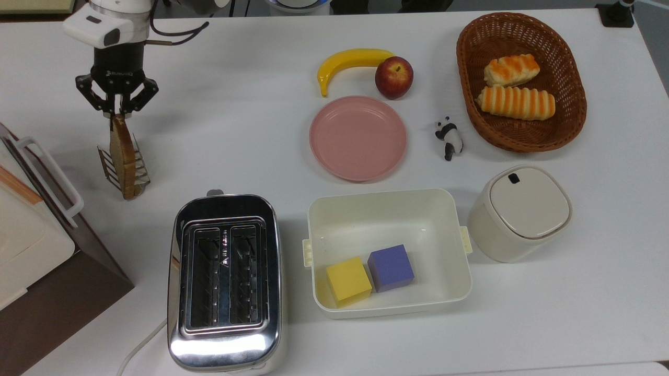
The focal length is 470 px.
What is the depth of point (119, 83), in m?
0.787
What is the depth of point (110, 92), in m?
0.783
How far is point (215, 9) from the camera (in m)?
0.755
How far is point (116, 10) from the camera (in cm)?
68.5
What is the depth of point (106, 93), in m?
0.785
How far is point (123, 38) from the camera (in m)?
0.705
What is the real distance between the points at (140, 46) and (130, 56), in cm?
2.4
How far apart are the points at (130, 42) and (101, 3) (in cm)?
6.8
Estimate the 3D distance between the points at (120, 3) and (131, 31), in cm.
4.0
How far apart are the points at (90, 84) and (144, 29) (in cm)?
13.9
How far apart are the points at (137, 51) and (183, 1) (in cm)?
10.8
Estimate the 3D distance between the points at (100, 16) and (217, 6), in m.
0.173
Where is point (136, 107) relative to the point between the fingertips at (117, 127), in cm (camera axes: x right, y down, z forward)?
4.3, -3.3, -2.2
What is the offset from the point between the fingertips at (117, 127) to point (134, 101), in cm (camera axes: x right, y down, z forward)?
3.7, -4.6, -1.5
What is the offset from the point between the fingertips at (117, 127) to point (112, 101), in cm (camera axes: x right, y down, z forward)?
1.6, -3.9, -5.3
